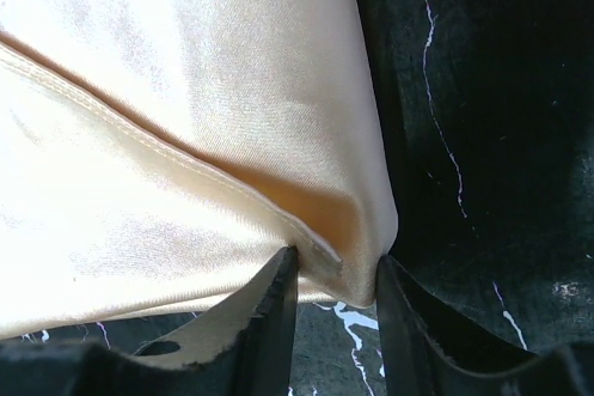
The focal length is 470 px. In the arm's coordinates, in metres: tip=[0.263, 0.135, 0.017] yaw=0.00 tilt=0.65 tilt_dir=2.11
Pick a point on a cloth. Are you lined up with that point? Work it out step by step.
Cloth: at (165, 125)
Where the gripper would land if lowered straight down: (333, 265)
Error right in the image ≈ -0.055 m
Error up in the image ≈ 0.043 m
Image right, in the arm's axes = (cos(yaw), sin(yaw)) = (cos(0.00), sin(0.00)) = (1.000, 0.000)
Image up, in the arm's axes = (-sin(yaw), cos(yaw)) = (0.000, 1.000)
Move = error right × image right + error up × image up = -0.055 × (1.000, 0.000) + 0.043 × (0.000, 1.000) = (-0.055, 0.043) m
Goal = tip + move = (0.263, 0.135) + (-0.055, 0.043) = (0.208, 0.178) m
Distance to move = √((-0.055)² + 0.043²) = 0.070 m
Lined up (within 0.02 m)? 0.070 ≥ 0.02, so no
